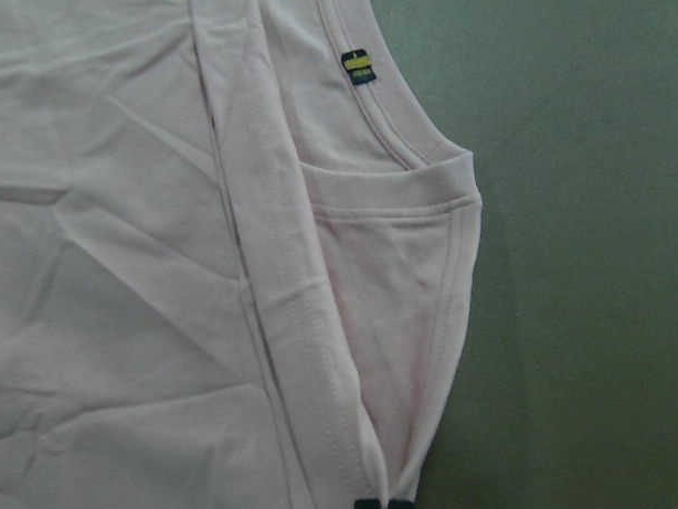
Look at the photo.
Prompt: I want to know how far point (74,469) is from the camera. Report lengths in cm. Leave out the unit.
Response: 17.9

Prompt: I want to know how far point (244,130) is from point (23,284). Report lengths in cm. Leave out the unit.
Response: 10.6

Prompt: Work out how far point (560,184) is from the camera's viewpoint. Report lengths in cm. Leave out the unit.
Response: 21.7

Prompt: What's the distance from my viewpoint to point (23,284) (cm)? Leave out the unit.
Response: 19.9

